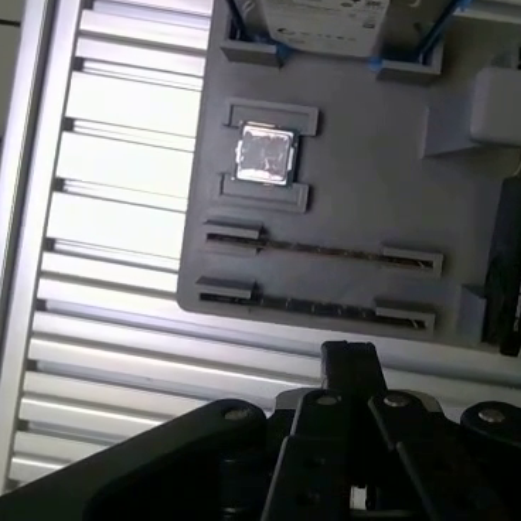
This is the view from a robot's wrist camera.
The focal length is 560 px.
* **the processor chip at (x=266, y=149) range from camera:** 339 mm.
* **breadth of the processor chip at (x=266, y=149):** 36 mm.
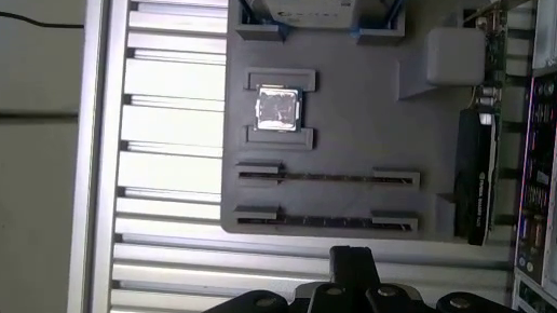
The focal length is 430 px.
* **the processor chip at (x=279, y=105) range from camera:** 339 mm.
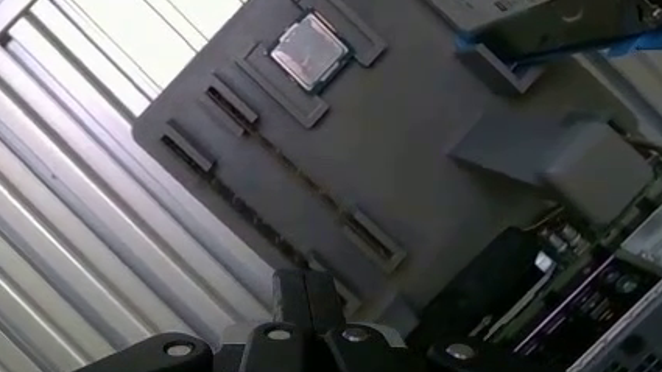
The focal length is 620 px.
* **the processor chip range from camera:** 338 mm.
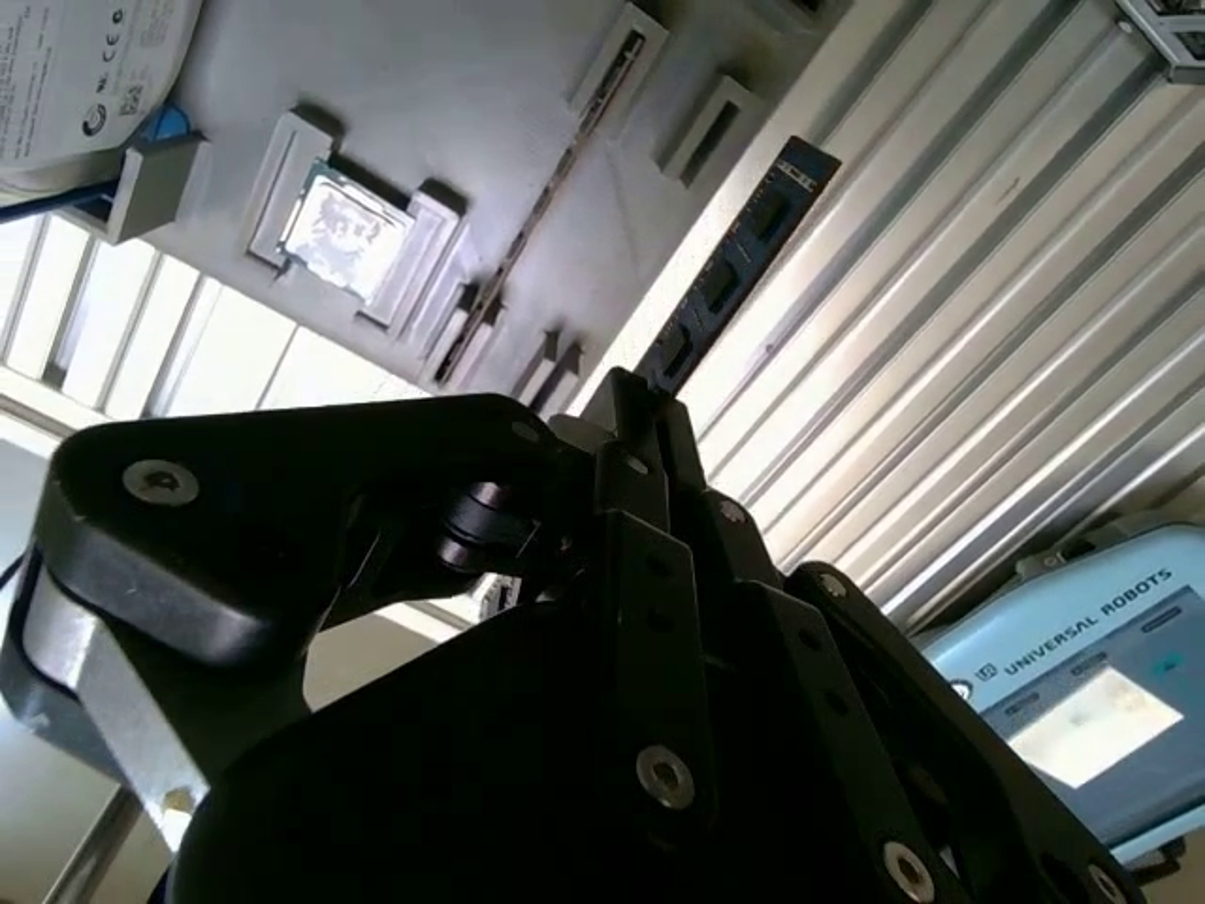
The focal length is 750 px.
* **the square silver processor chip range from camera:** 259 mm.
